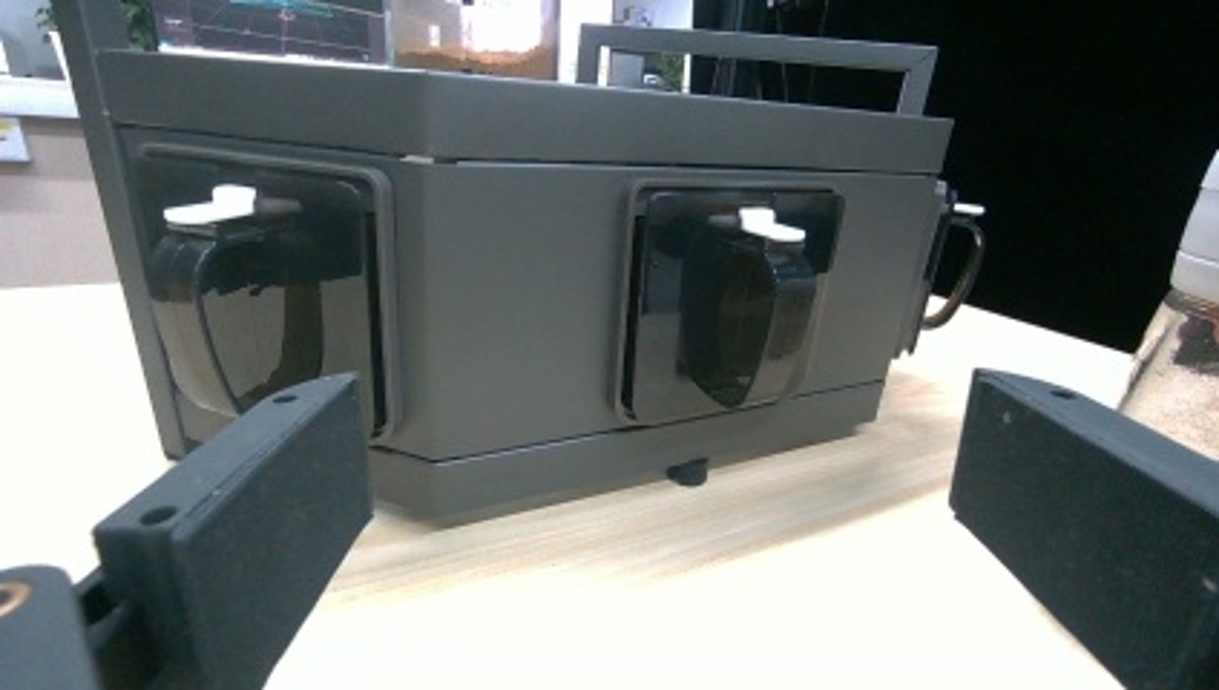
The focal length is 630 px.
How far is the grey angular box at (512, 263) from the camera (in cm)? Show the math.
Real size ≈ 14.1 cm
Endpoints: (501, 510), (521, 82)
Apparent size = √((521 - 501)² + (510 - 82)²) = 428 px
Depth = focal length · real size / apparent size = 630 · 14.1 / 428 = 20.8 cm
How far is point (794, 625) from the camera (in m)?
0.188
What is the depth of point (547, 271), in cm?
19.5
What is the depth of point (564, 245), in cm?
19.5
